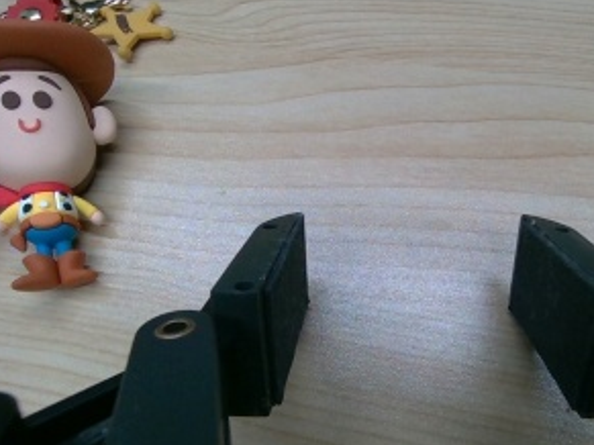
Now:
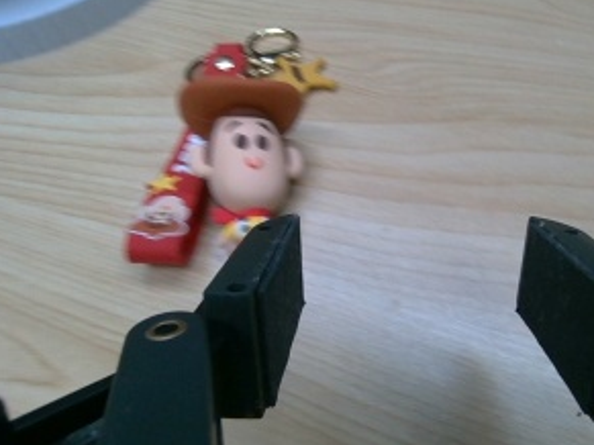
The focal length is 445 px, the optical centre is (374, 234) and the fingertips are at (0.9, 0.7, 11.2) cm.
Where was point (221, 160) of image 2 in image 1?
out of view
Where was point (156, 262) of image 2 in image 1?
out of view
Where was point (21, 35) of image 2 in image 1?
out of view
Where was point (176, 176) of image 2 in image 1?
out of view
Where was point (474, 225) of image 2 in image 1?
[326, 177]
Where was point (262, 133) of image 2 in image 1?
[42, 89]
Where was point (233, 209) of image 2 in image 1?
[14, 186]
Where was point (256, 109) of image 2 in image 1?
[35, 59]
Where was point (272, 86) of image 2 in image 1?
[51, 28]
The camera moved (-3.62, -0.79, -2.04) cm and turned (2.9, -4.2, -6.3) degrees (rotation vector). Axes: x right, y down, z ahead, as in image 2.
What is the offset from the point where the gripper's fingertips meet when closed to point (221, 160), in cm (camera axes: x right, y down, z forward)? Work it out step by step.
In image 1: out of view, so can't triangulate
Depth ≈ 13.5 cm
Right of the camera = (x - centre x) × depth / focal length = (221 - 374) × 13.5 / 445 = -4.6 cm
Down from the camera = (y - centre y) × depth / focal length = (160 - 234) × 13.5 / 445 = -2.2 cm
From the fingertips = (right, down, depth) - fingertips = (-4.6, -2.2, 13.5) - (0.9, 0.7, 11.2) = (-5.5, -2.9, 2.3) cm
Between the fingers? no
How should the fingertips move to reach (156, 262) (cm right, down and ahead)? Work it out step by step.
In image 1: out of view, so can't triangulate
Depth ≈ 13.2 cm
Right of the camera = (x - centre x) × depth / focal length = (156 - 374) × 13.2 / 445 = -6.5 cm
Down from the camera = (y - centre y) × depth / focal length = (262 - 234) × 13.2 / 445 = 0.8 cm
From the fingertips = (right, down, depth) - fingertips = (-6.5, 0.8, 13.2) - (0.9, 0.7, 11.2) = (-7.4, 0.1, 2.0) cm
Between the fingers? no
